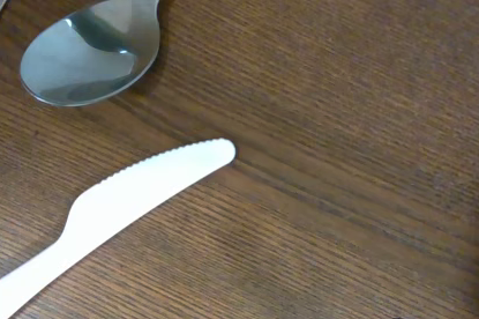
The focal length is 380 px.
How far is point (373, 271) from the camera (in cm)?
16.0
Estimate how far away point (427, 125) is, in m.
0.163
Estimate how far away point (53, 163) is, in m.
0.164
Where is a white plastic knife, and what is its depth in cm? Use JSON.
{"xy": [125, 197], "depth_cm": 16.0}
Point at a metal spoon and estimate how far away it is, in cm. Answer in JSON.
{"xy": [88, 57], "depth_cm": 15.0}
